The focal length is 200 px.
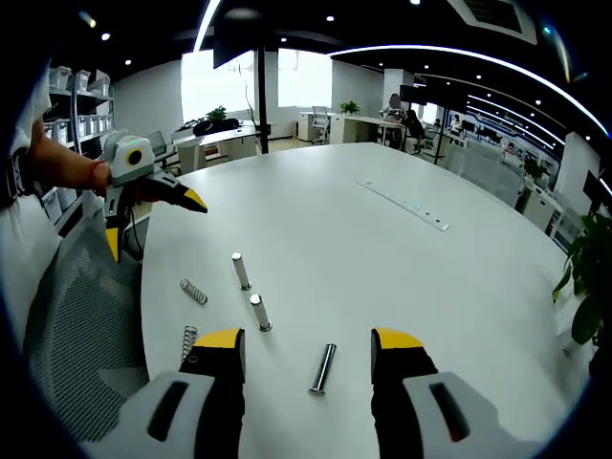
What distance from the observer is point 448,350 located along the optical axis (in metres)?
0.179

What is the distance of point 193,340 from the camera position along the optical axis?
0.190m

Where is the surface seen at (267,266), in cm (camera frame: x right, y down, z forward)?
(-6.4, 4.4, 29.9)

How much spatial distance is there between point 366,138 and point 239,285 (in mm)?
4311

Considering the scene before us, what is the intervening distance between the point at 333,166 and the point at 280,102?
4604mm

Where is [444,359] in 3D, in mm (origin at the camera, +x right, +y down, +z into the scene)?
(164, 148, 171)

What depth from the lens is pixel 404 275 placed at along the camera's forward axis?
28.4 centimetres

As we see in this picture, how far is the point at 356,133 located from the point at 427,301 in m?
4.065

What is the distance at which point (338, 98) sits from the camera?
4.594 metres

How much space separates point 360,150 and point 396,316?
88.3 centimetres

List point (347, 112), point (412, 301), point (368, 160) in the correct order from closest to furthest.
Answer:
point (412, 301)
point (368, 160)
point (347, 112)

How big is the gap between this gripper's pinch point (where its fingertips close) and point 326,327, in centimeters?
10.7

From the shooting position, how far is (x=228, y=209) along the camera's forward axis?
17.13 inches

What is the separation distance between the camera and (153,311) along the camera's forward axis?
0.213 meters

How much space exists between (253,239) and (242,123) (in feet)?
8.384

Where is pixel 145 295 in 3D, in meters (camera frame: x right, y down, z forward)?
(-0.257, 0.092, 0.231)

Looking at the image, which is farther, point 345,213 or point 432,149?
point 432,149

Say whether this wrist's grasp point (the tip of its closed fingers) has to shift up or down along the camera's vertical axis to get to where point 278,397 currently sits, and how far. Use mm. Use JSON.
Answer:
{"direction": "down", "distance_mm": 97}

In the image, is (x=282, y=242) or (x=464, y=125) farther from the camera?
(x=464, y=125)

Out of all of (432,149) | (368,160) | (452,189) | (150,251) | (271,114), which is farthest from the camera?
(271,114)

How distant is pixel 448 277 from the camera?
0.905ft

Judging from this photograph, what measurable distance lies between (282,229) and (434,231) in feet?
1.056

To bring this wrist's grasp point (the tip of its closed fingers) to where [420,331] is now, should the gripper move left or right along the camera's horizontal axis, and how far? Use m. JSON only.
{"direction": "right", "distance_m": 0.136}

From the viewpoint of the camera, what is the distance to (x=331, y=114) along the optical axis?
371.7 centimetres

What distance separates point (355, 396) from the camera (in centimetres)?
15.3

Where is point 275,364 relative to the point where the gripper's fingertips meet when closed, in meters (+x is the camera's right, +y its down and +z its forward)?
(-0.040, 0.074, 0.057)

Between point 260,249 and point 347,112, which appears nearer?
point 260,249
